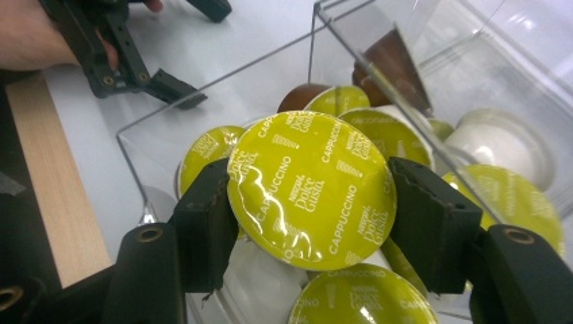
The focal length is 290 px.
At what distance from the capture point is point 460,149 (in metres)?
0.140

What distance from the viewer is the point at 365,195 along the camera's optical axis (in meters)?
0.089

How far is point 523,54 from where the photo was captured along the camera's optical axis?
0.260 m

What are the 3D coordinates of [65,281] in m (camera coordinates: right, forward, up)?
(-0.160, 0.211, -0.087)

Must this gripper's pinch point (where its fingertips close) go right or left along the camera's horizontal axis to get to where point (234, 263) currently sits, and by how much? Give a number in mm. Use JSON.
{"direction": "left", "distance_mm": 28}

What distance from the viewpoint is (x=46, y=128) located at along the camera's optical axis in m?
0.259

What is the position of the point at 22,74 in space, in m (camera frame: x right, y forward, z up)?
(-0.252, 0.279, 0.083)

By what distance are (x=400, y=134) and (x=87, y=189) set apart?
0.725ft

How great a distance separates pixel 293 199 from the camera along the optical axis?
8.6cm

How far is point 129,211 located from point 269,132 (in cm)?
16.6

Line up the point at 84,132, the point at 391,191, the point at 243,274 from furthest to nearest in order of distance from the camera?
the point at 84,132, the point at 243,274, the point at 391,191

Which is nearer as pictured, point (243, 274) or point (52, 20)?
point (243, 274)

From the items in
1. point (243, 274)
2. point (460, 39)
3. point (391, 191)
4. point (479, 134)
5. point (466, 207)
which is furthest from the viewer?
point (460, 39)

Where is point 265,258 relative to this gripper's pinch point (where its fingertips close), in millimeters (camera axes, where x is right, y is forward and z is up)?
(-17, 3, -32)

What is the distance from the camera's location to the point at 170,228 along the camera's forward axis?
0.225ft

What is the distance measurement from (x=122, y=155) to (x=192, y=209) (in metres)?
0.194

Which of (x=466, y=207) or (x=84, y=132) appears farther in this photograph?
(x=84, y=132)

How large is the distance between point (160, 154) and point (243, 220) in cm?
17.0

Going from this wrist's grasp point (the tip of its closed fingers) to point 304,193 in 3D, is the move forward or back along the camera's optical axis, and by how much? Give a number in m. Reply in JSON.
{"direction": "back", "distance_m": 0.026}

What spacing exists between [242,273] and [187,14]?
0.268m

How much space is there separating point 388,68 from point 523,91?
18.4 cm

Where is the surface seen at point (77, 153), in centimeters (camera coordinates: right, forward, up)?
(-16.4, 23.0, 0.7)

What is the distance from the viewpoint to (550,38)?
0.267m

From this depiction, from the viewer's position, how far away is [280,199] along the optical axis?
0.085 meters

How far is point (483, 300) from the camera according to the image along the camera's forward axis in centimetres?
6.4

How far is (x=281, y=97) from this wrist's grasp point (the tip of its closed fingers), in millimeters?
148

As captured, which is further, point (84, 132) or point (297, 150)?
point (84, 132)
